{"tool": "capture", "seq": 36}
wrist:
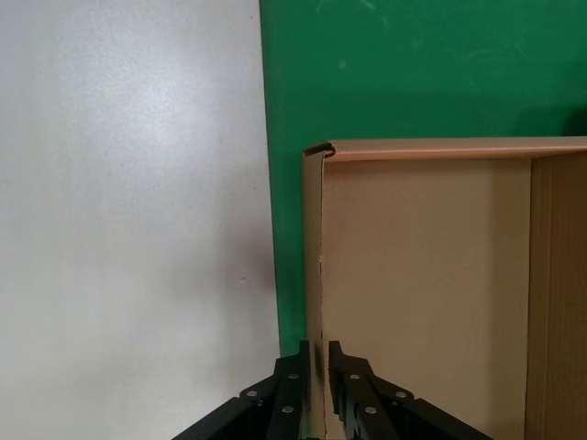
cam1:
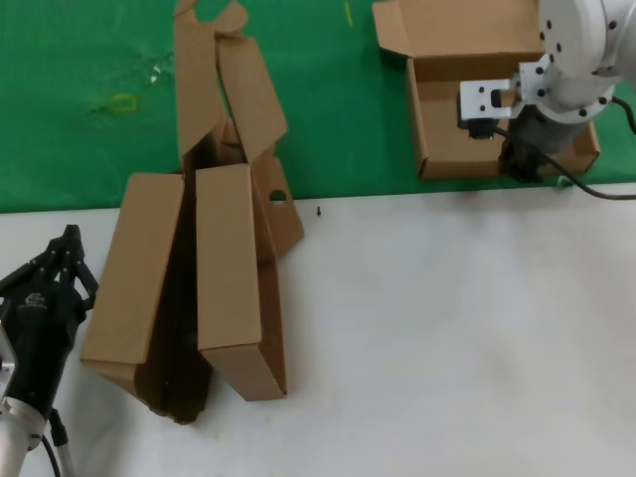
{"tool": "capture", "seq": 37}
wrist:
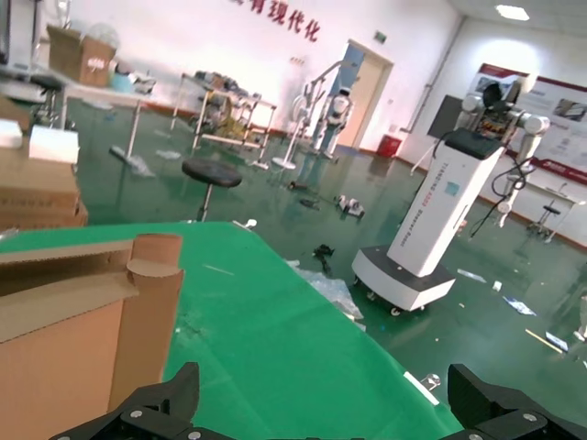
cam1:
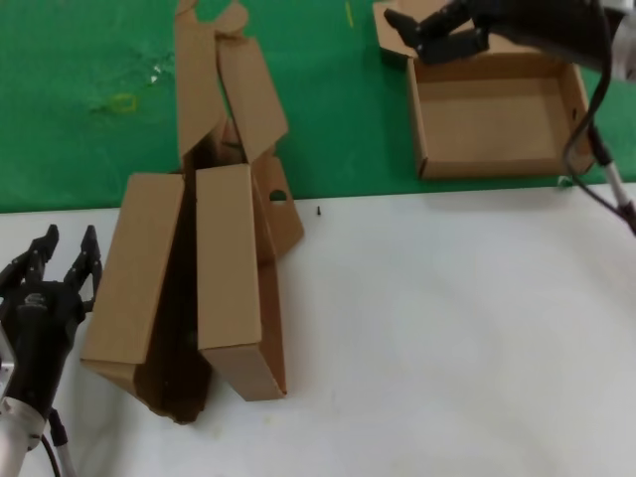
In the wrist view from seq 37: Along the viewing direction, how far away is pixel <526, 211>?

5.761 m, roughly.

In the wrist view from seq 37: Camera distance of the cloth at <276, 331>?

The depth is 0.679 m.

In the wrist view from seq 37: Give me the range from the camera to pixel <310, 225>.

The depth is 3.338 m.

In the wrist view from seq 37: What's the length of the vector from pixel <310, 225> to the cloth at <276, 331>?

Just about 2.670 m.

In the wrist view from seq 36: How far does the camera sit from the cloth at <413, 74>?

Looks like 0.230 m.

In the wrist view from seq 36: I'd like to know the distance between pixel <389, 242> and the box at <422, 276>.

Just about 0.032 m.

